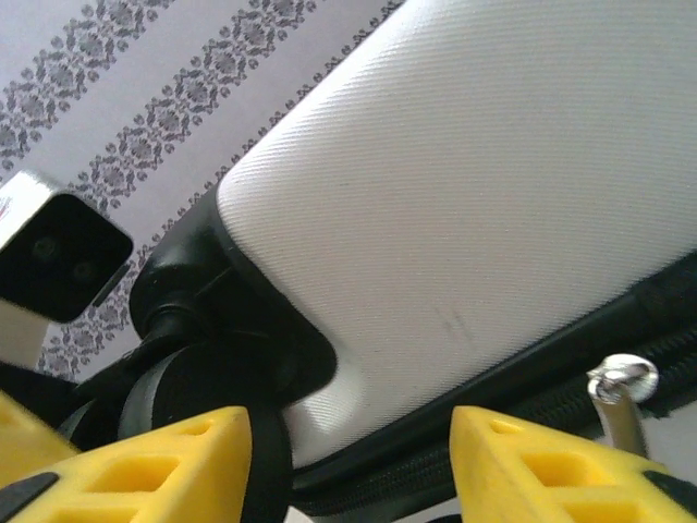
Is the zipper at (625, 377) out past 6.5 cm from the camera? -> Yes.
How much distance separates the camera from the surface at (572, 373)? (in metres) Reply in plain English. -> The surface at (572, 373) sits 0.115 m from the camera.
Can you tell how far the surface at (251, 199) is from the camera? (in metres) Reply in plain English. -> The estimated depth of the surface at (251, 199) from the camera is 0.113 m.
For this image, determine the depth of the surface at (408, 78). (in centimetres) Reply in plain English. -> In this image, the depth of the surface at (408, 78) is roughly 9.6 cm.
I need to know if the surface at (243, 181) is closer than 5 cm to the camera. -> No.
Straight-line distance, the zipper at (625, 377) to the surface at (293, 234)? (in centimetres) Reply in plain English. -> A string stretched from the zipper at (625, 377) to the surface at (293, 234) would measure 9.0 cm.
